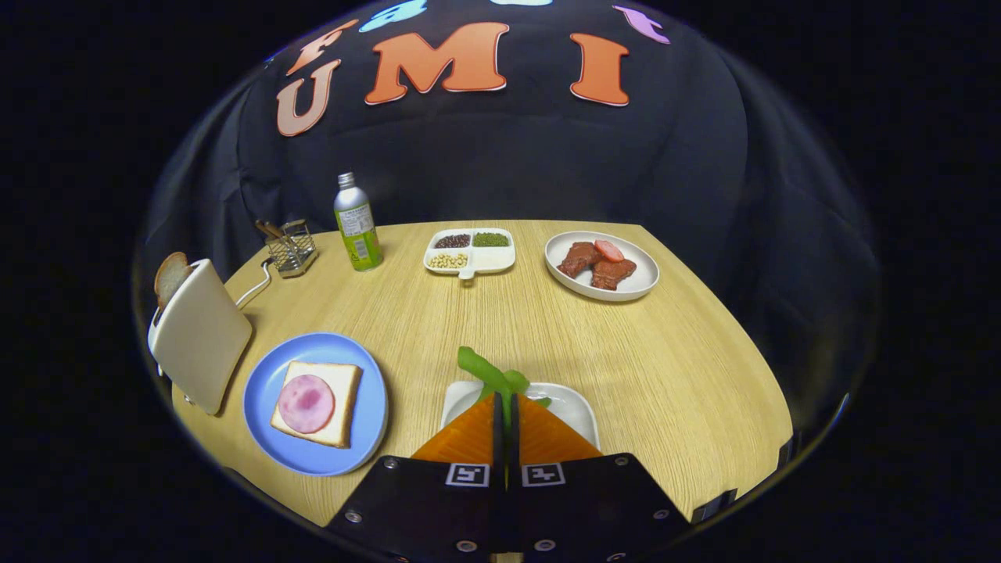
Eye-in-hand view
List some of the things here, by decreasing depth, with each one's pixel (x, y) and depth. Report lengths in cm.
white divided plate: [481, 259]; 43.1 cm
brown meat piece: [580, 256]; 41.2 cm
white divided plate: [646, 277]; 39.4 cm
brown meat piece: [607, 274]; 38.4 cm
green silver bottle: [352, 209]; 34.4 cm
white divided plate: [567, 404]; 21.6 cm
bread slice: [342, 380]; 21.0 cm

